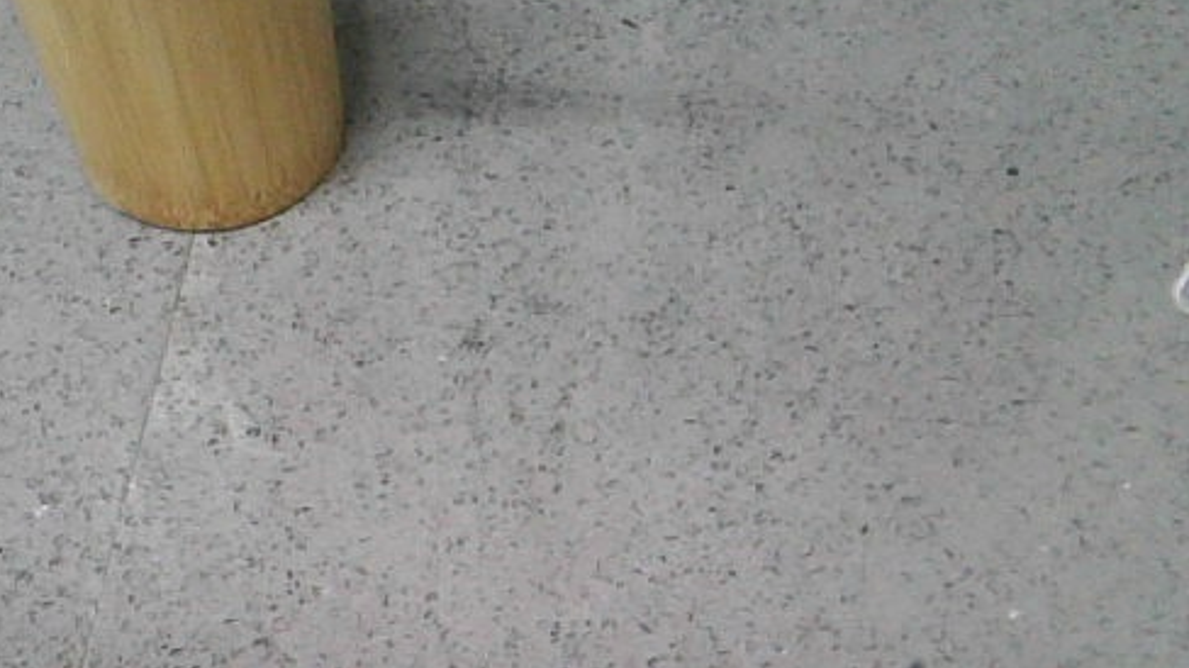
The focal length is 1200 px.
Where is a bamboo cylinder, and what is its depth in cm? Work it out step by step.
Pixel: (186, 42)
Edges: (47, 80), (337, 80)
Apparent size = 337 − 47 = 290 px
Physical size ≈ 7.6 cm
Distance = focal length × physical size ÷ apparent size = 1200 × 7.6 ÷ 290 = 31.4 cm
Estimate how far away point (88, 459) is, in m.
0.312
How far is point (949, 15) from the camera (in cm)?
38.8
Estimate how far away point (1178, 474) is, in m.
0.304
